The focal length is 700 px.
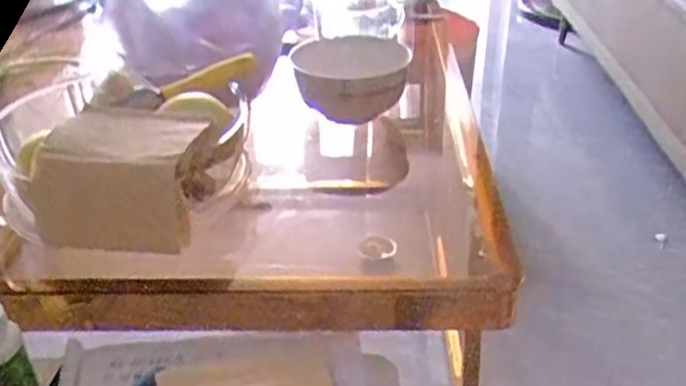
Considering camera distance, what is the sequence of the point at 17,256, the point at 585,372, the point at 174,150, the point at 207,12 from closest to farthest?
the point at 174,150 < the point at 17,256 < the point at 207,12 < the point at 585,372

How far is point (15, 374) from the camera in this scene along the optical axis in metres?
0.527

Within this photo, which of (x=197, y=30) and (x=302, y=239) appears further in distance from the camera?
(x=302, y=239)

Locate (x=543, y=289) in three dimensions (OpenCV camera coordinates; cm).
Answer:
(34.4, 16.5, 120.4)

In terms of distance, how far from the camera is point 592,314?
1161mm

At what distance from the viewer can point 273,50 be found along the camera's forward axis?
0.799 metres

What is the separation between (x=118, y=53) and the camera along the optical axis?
778 mm

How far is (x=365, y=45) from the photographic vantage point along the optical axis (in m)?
0.791

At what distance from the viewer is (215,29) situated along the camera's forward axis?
31.73 inches

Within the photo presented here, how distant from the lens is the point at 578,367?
1071 mm

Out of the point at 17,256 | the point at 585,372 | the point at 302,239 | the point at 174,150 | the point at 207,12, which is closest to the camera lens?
the point at 174,150

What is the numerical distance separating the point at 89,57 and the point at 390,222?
0.859m

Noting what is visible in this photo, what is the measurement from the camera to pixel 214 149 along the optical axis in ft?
2.179

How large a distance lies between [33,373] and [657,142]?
126.5cm

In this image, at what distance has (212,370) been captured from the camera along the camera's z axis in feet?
1.723

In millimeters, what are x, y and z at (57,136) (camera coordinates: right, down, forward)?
(-245, -49, 603)

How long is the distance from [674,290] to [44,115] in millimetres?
1118

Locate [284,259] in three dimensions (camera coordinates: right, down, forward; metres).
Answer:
(-0.106, 0.120, 1.276)

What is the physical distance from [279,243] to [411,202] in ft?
1.080

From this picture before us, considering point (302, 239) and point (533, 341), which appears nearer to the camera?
point (533, 341)

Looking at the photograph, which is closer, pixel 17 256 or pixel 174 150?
pixel 174 150

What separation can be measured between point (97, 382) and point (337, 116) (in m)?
0.404

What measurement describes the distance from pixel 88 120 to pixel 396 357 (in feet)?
1.924
